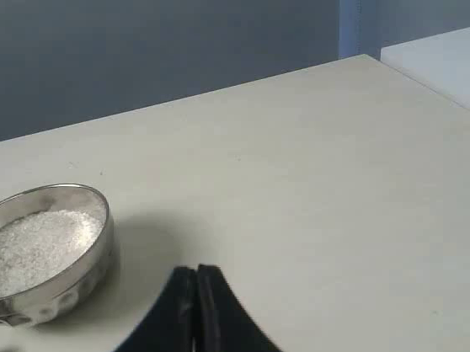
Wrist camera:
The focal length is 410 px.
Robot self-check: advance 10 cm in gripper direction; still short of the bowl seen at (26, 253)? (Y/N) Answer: Y
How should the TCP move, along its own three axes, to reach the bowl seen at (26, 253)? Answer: The gripper should go 15.0 cm to the left, 11.5 cm down and 22.6 cm forward.
